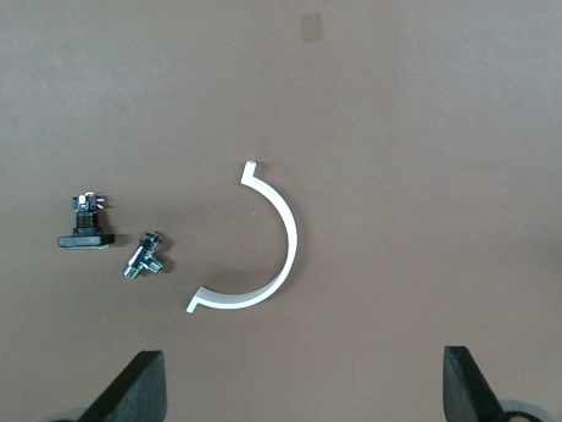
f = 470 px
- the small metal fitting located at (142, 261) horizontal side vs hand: left
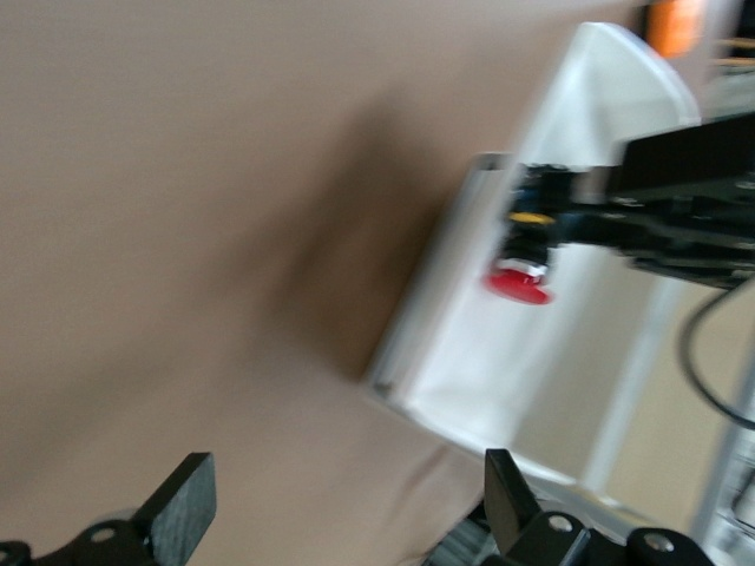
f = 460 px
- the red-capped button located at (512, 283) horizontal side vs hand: right
